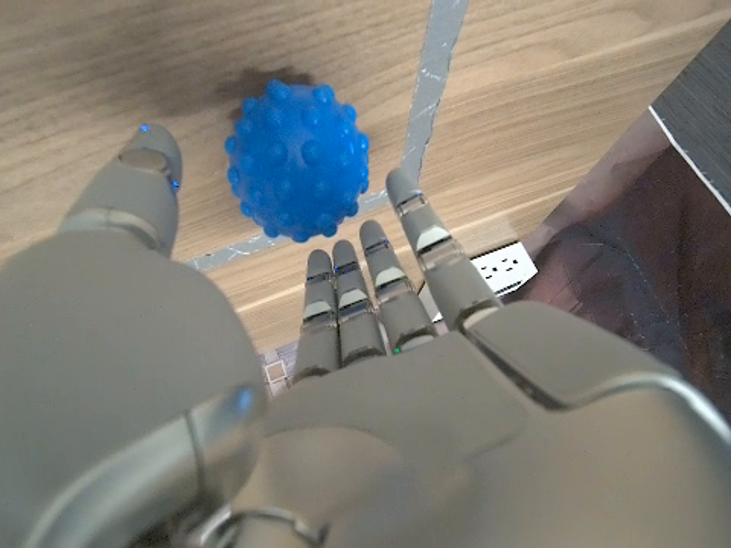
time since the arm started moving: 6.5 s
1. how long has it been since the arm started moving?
6.5 seconds
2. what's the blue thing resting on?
it's on the wooden tabletop.
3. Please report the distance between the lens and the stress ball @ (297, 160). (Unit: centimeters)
That's 12.3 centimetres.
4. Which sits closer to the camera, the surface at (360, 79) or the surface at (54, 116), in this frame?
Going with the surface at (54, 116).
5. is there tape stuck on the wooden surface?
yes, there are strips of grey tape on it.
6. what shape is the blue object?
it's round like a ball, with little bumps all over.
